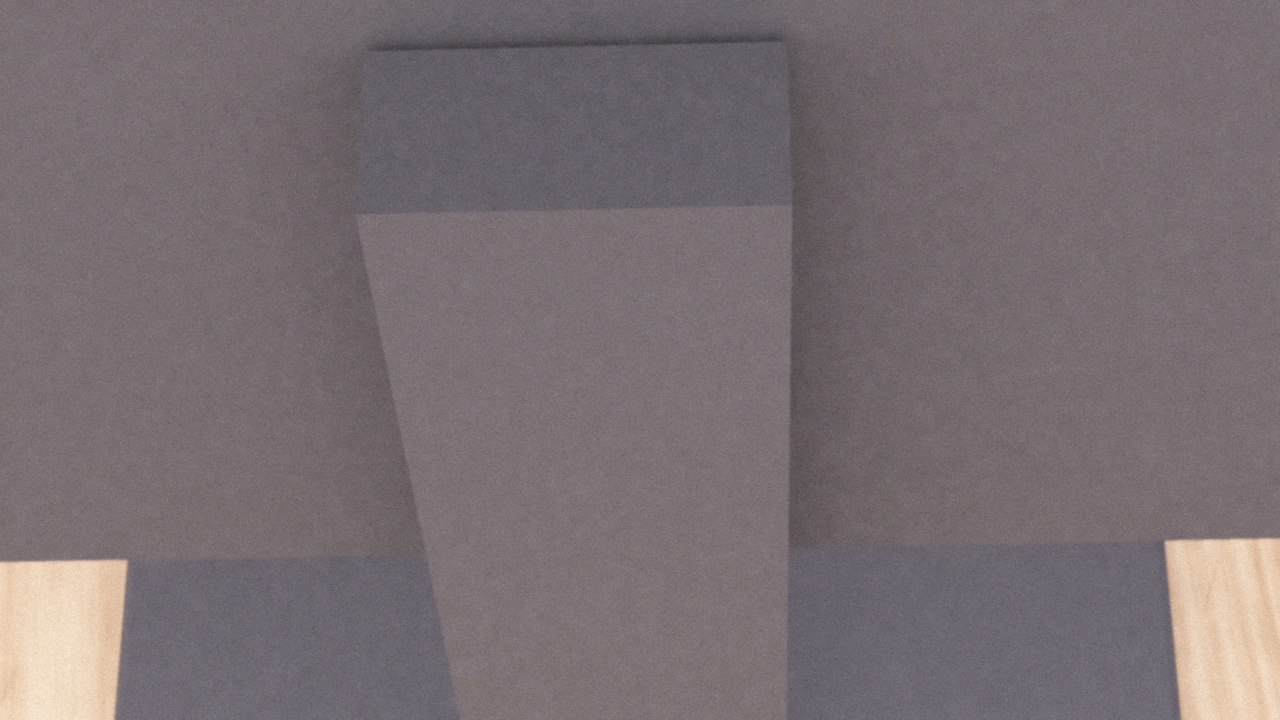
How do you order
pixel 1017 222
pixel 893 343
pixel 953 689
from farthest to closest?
pixel 953 689 → pixel 893 343 → pixel 1017 222

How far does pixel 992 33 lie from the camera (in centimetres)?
42.0

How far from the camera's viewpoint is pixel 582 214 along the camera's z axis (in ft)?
1.340

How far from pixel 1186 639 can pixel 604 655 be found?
19.7cm

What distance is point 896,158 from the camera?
446mm

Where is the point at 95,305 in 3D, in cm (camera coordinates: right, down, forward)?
(-8.1, -0.8, 48.0)

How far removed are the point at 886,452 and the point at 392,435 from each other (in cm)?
7.9

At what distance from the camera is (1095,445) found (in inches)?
20.43

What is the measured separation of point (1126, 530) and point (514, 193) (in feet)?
0.574

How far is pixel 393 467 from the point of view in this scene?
0.525m

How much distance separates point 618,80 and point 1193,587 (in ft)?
1.007

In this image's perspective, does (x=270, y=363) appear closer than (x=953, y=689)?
Yes

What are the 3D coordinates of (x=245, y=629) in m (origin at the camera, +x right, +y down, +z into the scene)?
(-0.083, 0.056, 0.678)

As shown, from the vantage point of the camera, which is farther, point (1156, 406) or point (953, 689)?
point (953, 689)

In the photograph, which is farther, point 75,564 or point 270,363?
point 75,564

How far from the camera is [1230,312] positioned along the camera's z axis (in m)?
0.482

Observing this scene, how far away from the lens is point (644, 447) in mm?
463

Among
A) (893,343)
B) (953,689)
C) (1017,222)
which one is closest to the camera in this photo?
(1017,222)

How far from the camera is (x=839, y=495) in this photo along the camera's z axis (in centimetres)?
53.4

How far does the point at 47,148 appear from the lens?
17.44 inches

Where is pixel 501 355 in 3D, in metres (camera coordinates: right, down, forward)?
(-0.019, -0.001, 0.439)

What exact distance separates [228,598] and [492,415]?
241mm

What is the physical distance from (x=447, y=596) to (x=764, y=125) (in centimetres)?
12.3
